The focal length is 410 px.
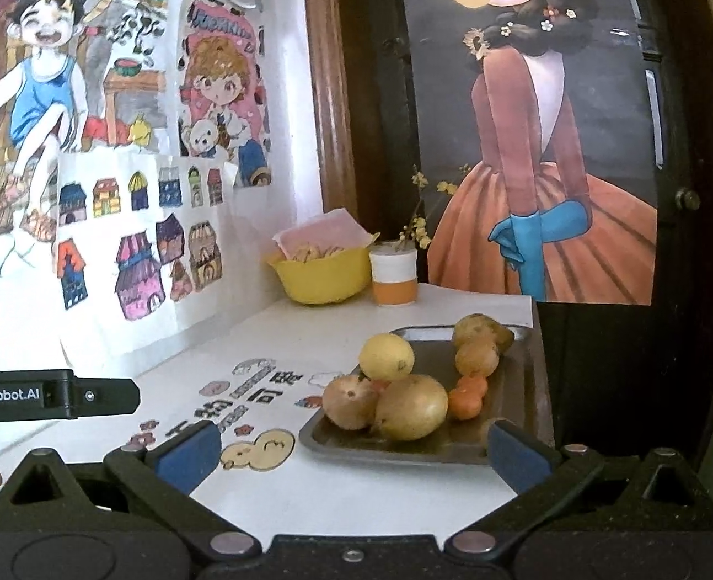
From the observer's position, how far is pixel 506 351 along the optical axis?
478 mm

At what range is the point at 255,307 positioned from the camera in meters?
0.76

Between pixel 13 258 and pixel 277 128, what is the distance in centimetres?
61.5

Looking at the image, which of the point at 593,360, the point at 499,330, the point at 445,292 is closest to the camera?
the point at 499,330

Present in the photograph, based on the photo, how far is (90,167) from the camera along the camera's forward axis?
417 millimetres

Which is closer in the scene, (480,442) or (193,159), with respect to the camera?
(480,442)

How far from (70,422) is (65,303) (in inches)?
5.48

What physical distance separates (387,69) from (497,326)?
0.80 meters

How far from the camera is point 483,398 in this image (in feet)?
1.25

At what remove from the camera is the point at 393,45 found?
0.94 m

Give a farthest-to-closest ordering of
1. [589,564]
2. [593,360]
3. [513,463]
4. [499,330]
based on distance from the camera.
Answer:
1. [593,360]
2. [499,330]
3. [513,463]
4. [589,564]

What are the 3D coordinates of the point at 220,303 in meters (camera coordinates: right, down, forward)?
(-0.227, 0.021, 0.666)

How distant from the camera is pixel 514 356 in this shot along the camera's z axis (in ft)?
1.50

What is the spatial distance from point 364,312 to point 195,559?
662mm

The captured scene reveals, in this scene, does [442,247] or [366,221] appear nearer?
[366,221]

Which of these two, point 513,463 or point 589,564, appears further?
point 513,463

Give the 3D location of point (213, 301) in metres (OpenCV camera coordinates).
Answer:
(-0.233, 0.016, 0.648)

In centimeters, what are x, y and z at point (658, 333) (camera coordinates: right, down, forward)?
(79.1, 9.4, 86.6)

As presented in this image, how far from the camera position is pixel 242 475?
0.30 meters

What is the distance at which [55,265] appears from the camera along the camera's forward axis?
38.4 centimetres

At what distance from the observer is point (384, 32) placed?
93.9 centimetres

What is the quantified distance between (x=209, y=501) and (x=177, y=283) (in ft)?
1.22

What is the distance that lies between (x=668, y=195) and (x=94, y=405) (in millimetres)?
1124
